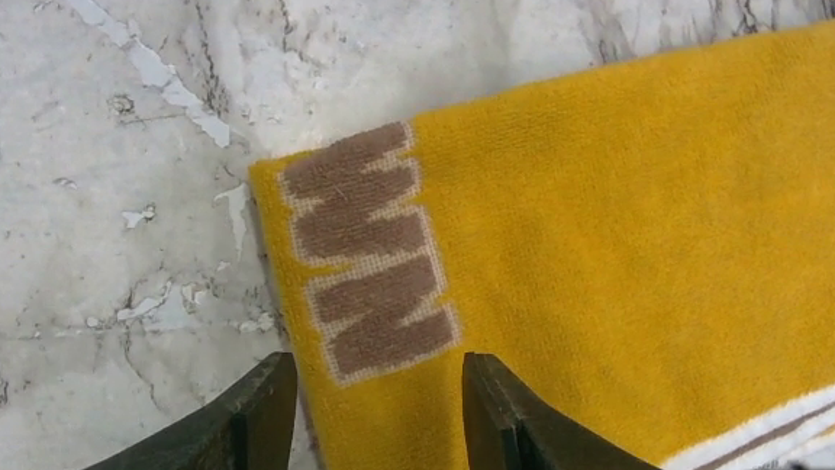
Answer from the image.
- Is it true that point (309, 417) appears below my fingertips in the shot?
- yes
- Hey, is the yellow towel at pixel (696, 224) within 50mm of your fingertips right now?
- no
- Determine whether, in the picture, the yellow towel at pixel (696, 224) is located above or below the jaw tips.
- above
